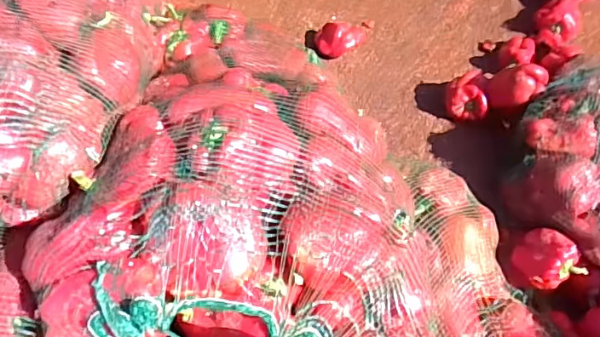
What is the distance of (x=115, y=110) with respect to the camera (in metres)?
0.618

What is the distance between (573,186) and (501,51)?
17.62 inches

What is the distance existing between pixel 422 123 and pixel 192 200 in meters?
0.783

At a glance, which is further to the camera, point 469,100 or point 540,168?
point 469,100

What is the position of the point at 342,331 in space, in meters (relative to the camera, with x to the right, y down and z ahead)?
(0.040, 0.155, 0.487)

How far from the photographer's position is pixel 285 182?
1.769ft

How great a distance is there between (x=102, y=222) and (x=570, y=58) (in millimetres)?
990

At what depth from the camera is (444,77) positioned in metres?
1.227

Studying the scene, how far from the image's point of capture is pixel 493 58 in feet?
3.950

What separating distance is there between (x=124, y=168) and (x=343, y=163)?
0.232m

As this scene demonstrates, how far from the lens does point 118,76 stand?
0.610 meters

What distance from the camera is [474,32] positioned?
128.7cm

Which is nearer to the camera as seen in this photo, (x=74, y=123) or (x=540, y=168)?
(x=74, y=123)

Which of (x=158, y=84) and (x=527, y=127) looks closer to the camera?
(x=158, y=84)

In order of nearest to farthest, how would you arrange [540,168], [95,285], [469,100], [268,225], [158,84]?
1. [95,285]
2. [268,225]
3. [158,84]
4. [540,168]
5. [469,100]

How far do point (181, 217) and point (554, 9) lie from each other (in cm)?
111.6

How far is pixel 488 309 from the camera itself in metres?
0.811

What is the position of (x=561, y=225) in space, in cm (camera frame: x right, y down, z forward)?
(45.2, 10.0, 88.8)

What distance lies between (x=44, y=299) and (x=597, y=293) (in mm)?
830

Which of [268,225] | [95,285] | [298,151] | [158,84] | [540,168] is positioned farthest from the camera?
[540,168]

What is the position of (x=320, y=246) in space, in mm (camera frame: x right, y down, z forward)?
(19, 75, 494)

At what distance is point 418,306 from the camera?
53.3cm

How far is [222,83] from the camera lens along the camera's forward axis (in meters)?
0.703
